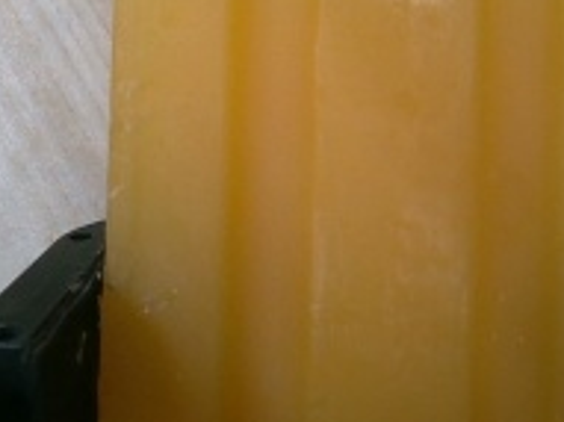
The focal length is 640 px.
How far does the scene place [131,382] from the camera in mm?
77

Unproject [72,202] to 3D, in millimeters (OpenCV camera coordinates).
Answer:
(-36, -2, 113)

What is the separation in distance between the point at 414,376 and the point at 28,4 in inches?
3.54

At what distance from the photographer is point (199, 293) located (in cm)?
7.6

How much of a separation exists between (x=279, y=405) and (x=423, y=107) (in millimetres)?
39

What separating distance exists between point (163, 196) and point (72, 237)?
0.026 m

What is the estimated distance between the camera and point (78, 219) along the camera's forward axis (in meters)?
0.113

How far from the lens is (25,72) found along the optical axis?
11.3 cm

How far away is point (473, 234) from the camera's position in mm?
74

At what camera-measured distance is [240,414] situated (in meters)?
0.076

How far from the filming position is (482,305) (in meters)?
0.074

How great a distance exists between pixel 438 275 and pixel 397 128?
0.058ft

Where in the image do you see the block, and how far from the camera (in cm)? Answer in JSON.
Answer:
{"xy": [391, 237], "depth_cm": 7.4}

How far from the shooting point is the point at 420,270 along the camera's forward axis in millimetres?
74

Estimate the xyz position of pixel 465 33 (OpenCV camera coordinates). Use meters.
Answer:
(0.022, -0.021, 0.074)
